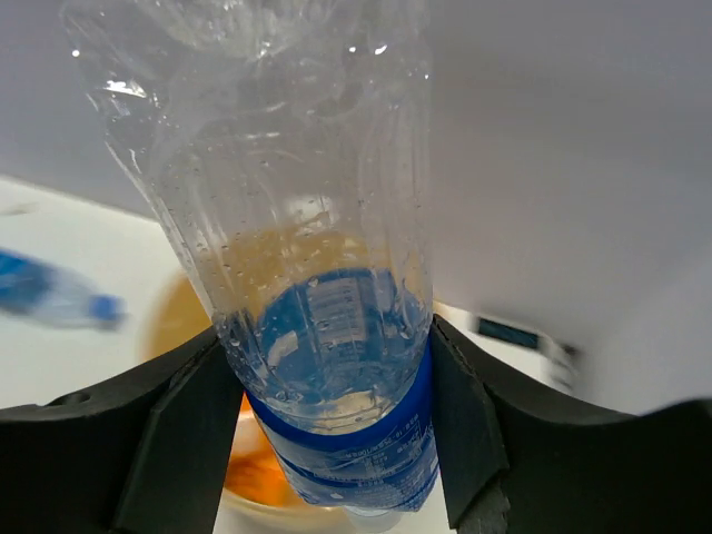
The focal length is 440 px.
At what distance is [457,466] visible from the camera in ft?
0.332

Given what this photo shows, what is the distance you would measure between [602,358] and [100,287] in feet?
2.338

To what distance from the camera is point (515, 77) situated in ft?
1.260

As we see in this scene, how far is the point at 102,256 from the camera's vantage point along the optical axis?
0.637 m

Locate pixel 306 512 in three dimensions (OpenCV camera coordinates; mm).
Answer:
(-31, 148, 269)

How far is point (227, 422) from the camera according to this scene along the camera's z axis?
122mm

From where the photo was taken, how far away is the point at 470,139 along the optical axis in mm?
442

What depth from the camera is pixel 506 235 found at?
0.526m

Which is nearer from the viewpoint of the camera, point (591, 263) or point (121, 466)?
point (121, 466)

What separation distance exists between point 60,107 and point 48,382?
34.9cm

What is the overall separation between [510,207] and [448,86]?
16.0cm

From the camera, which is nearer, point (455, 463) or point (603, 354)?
point (455, 463)

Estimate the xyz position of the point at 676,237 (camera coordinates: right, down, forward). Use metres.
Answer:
(0.345, -0.039, 0.463)

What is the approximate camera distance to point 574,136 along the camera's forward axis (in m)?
0.410

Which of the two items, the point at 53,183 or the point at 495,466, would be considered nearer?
the point at 495,466

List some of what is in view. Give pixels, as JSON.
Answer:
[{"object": "blue label", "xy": [354, 458]}]

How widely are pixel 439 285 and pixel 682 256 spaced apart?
0.945 ft

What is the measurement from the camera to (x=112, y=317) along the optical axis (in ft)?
1.817
